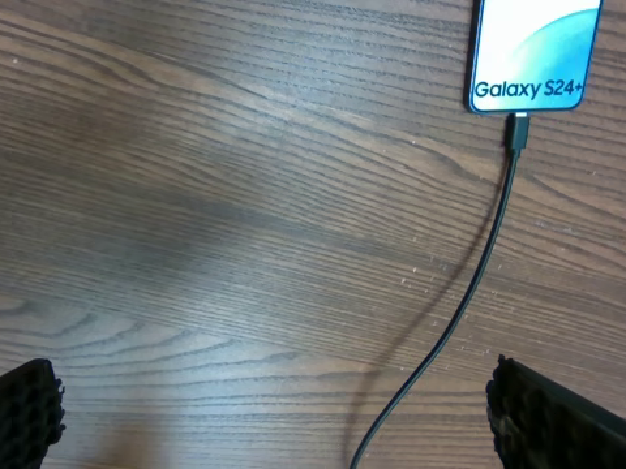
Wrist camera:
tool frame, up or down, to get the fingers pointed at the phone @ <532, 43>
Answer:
Up.
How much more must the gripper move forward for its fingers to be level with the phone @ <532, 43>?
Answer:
20.0 centimetres.
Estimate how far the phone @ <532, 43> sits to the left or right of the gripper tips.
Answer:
Right by 15.9 centimetres.
